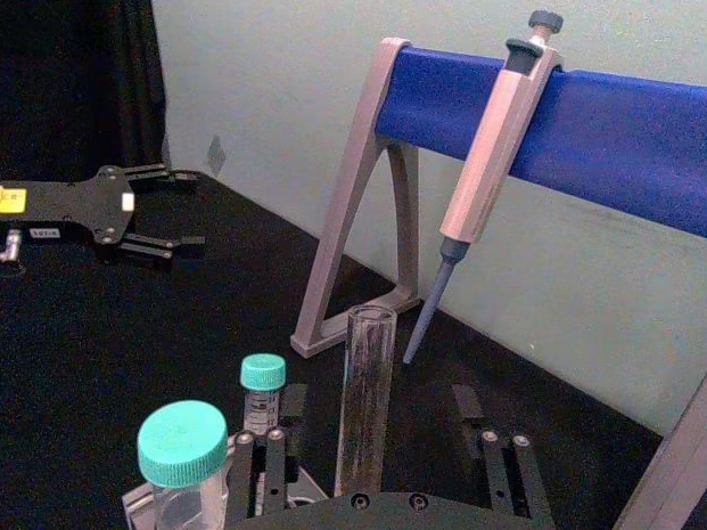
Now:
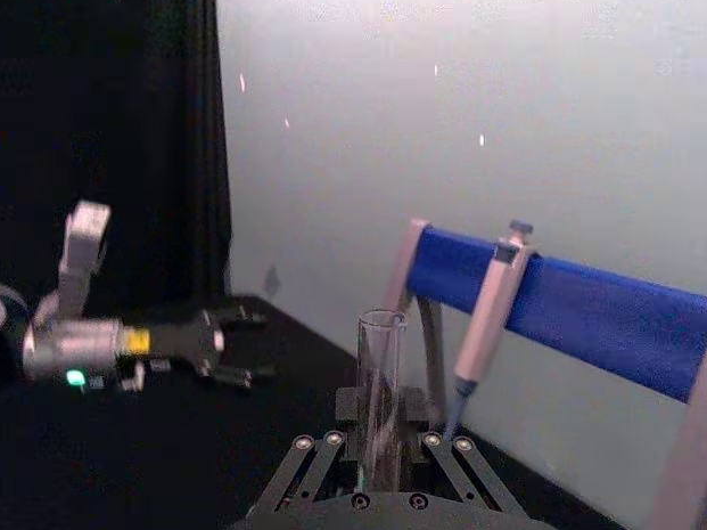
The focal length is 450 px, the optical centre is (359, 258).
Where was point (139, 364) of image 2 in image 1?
[13, 232]
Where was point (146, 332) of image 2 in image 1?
[22, 189]
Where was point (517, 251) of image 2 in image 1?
[539, 54]
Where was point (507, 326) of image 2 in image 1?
[511, 170]
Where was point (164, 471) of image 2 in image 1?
[75, 364]
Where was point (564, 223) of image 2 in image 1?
[583, 47]
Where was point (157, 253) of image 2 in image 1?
[74, 120]
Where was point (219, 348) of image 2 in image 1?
[127, 211]
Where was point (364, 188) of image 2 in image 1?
[322, 22]
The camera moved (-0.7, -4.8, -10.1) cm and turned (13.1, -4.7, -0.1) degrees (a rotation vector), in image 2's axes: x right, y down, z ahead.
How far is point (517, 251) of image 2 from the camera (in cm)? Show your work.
In image 1: (539, 54)
Lens distortion: small
Corrected for the turn = (539, 54) rotated by (-13.1, 4.7, 0.1) degrees = (569, 164)
Shift in y = 164 - 251 = -87 px
Pixels from centre = 164 - 258 = -94 px
Depth = (focal length × move down - pixels from centre × move ahead) / shift = (450 × (-4.8) - (-94) × (-10.1)) / (-87) = (-2160 - 949.4) / (-87) = -3109.4 / (-87) = 35.7 cm
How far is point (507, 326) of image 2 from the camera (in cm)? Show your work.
In image 1: (511, 170)
Lens distortion: small
Corrected for the turn = (511, 170) rotated by (-13.1, 4.7, 0.1) degrees = (550, 273)
Shift in y = 273 - 326 = -53 px
Pixels from centre = 273 - 258 = 15 px
Depth = (focal length × move down - pixels from centre × move ahead) / shift = (450 × (-4.8) - 15 × (-10.1)) / (-53) = (-2160 - (-151.5)) / (-53) = -2008.5 / (-53) = 37.9 cm
